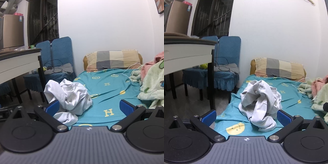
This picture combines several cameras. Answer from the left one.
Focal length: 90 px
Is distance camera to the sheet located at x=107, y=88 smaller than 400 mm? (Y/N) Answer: N.
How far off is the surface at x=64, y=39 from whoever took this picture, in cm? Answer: 139.3
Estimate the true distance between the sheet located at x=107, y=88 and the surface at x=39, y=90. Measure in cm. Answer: 99.9
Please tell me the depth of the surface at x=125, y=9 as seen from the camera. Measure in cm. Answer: 96.5
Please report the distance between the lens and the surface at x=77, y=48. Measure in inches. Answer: 55.4
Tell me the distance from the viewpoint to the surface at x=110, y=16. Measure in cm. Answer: 107.9
